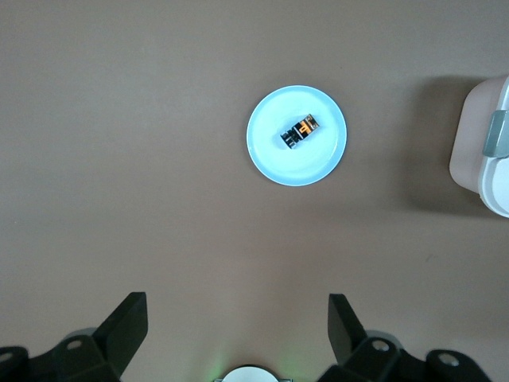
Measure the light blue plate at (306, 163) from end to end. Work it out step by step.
Real span ≈ 18.7 cm
Opposite edges: (296, 85), (296, 185)
Apparent span = 185 - 85 = 100 px
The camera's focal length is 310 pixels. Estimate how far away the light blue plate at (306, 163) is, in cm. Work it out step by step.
Depth = focal length * real span / apparent span = 310 * 18.7 / 100 = 58.0 cm
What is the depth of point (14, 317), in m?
0.717
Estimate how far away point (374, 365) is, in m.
0.095
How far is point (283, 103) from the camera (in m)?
0.577
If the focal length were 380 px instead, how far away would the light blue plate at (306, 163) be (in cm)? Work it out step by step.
Depth = focal length * real span / apparent span = 380 * 18.7 / 100 = 71.1 cm
